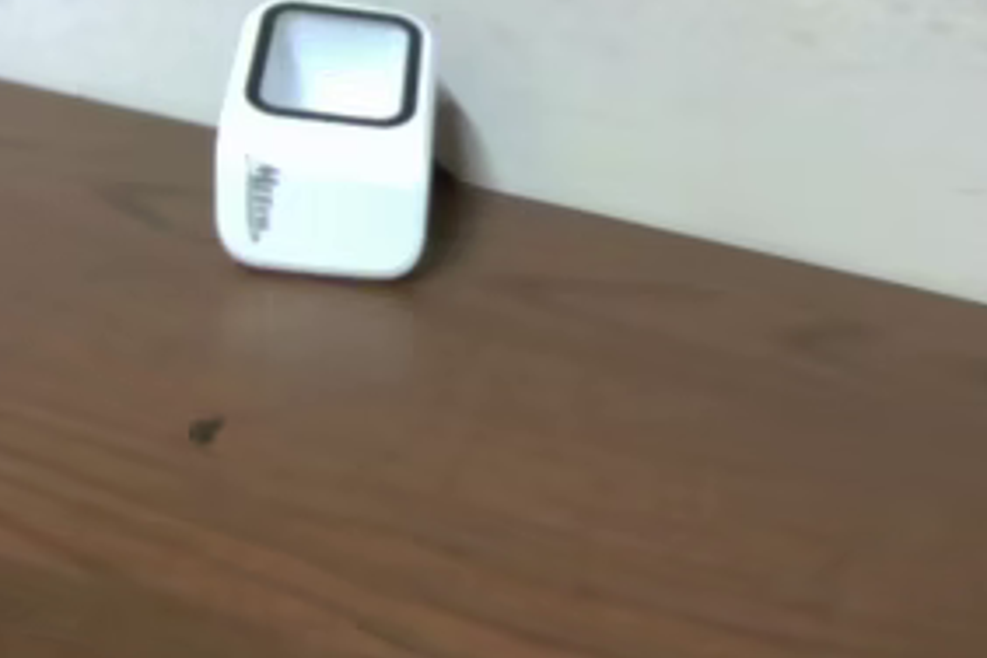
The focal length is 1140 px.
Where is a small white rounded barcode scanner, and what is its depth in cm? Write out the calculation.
Pixel: (330, 92)
Opposite edges: (218, 128), (430, 148)
Span in the image = √((430 - 218)² + (148 - 128)²) = 213 px
Physical span ≈ 8.6 cm
Depth = focal length · physical span / span in the image = 1140 · 8.6 / 213 = 46.0 cm
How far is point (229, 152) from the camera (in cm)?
46.1
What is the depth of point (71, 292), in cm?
45.1
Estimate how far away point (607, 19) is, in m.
0.544
